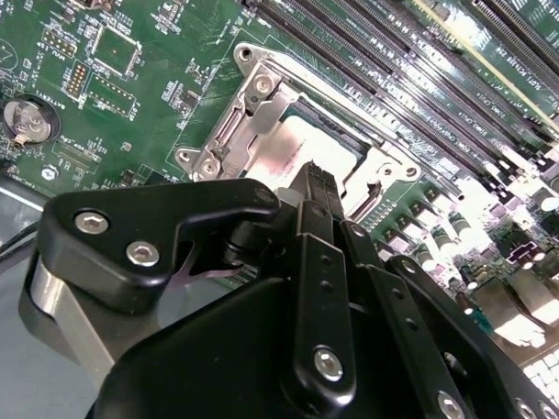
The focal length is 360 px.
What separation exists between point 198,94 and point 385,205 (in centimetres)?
10.6

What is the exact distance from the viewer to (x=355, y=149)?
165 mm

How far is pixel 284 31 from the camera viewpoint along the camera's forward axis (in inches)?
5.62

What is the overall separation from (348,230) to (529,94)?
0.347 ft

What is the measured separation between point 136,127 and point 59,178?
0.053 metres

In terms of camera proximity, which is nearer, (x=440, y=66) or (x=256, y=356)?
(x=256, y=356)

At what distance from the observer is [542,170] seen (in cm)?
15.4

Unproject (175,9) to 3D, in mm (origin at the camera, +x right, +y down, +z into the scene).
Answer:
(-40, -78, 141)

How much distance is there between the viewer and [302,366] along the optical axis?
0.062 m

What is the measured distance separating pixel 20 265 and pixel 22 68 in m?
0.085

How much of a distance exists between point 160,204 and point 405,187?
13.0 centimetres

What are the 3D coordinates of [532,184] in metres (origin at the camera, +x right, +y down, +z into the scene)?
(0.112, -0.011, 0.159)

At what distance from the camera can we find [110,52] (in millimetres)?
150

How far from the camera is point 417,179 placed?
178mm

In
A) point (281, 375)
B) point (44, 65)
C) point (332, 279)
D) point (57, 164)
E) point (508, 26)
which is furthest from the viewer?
point (57, 164)

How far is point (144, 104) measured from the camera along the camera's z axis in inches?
6.38

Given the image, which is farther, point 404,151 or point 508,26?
point 404,151

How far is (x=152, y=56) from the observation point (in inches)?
5.93

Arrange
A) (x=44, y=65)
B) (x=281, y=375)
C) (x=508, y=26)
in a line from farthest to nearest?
(x=44, y=65), (x=508, y=26), (x=281, y=375)

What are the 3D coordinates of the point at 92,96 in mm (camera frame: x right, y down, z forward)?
(-83, -50, 161)

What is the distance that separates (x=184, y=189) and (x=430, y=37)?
11.4 centimetres

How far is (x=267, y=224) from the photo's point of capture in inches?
4.38

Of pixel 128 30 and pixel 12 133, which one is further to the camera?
pixel 12 133
